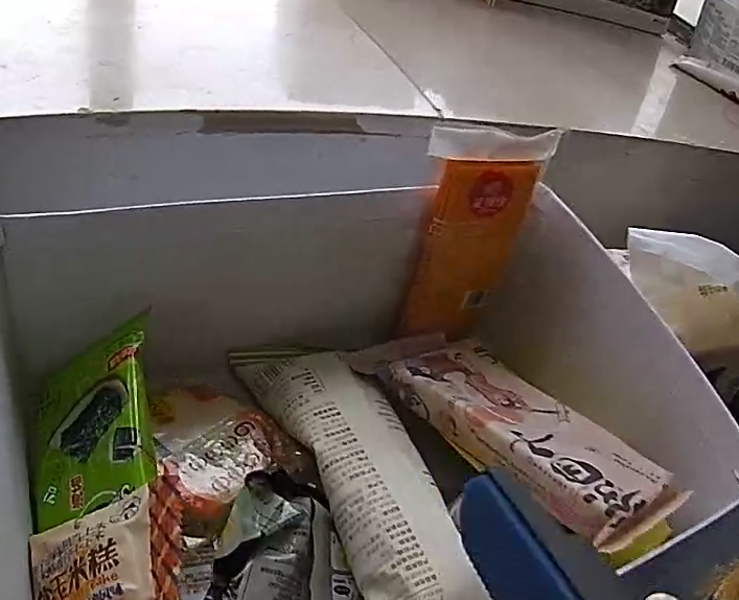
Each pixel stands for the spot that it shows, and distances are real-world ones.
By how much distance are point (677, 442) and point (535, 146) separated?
0.159 meters

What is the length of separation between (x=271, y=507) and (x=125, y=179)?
196mm

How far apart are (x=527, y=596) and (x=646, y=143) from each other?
431 mm

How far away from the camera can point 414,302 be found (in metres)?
0.359

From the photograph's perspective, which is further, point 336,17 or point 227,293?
point 336,17

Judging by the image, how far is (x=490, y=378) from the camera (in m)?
0.323

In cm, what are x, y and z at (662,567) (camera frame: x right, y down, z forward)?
(12.3, 10.3, 22.4)

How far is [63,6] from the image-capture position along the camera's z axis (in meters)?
0.407

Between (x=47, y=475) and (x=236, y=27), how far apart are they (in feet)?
1.072

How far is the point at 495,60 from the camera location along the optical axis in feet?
1.590

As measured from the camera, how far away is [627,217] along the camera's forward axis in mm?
487

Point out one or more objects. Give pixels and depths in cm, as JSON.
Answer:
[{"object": "open white cardboard box", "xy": [674, 359], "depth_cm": 28.0}]

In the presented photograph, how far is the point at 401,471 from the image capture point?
0.264 meters

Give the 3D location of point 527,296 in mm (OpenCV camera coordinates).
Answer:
(94, -2, 373)

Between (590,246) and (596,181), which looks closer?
(590,246)

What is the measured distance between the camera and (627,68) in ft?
1.908

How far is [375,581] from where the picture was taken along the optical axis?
0.758 feet

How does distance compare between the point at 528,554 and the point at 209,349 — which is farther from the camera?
the point at 209,349
